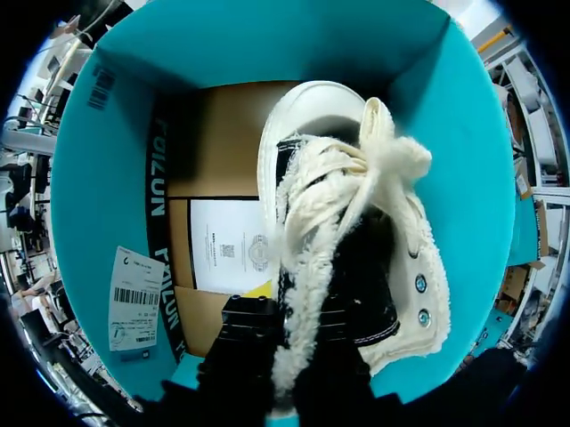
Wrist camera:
[request] Is the spot at pixel x=294, y=70 less than 10 centimeters from the camera? (Y/N)
[reply] N
[request] What distance is the spot at pixel x=231, y=186 from the camera at?
[reply] 19.5 centimeters
[request] is the spot at pixel x=322, y=55 nearer to camera compared to the spot at pixel x=216, y=149
(Y/N)
[reply] Y
[request] Please tell me the depth of the spot at pixel x=207, y=182 as seen from the camera.
[reply] 19.5 centimeters
